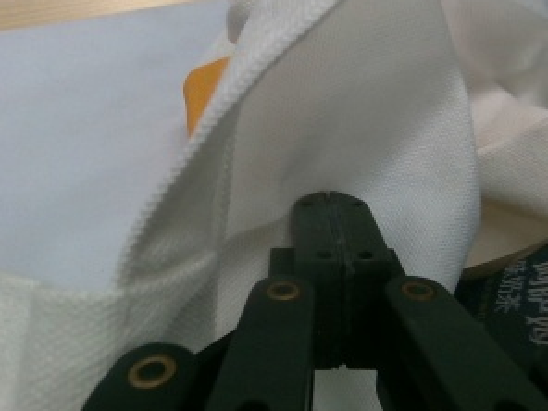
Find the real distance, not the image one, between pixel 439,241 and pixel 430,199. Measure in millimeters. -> 10mm
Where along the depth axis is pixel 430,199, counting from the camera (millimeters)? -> 96mm
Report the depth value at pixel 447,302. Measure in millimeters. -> 66mm
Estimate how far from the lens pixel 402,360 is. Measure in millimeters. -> 64mm
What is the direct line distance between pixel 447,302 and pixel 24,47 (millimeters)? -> 195mm
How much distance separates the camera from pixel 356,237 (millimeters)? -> 83mm
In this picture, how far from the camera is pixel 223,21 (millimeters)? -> 205mm
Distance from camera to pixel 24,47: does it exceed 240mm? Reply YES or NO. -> NO
